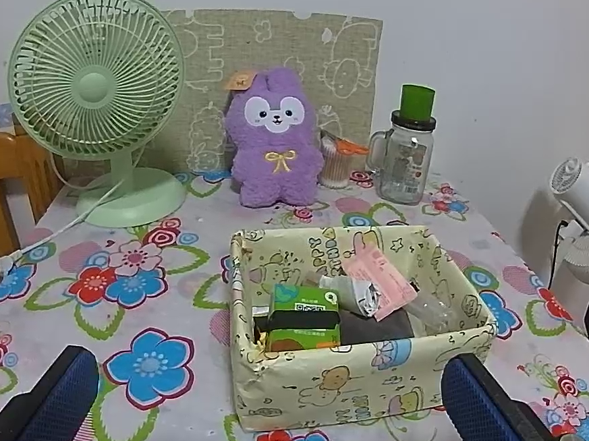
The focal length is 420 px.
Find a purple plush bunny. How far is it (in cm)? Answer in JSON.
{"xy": [276, 141], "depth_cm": 60.0}
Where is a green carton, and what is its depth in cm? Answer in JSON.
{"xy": [305, 317], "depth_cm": 31.0}
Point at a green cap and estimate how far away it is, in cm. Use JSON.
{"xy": [417, 102], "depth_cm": 57.5}
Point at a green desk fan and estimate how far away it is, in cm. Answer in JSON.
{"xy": [98, 84], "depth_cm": 41.7}
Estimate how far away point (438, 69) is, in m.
0.678
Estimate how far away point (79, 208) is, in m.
0.591
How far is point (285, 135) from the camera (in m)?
0.601
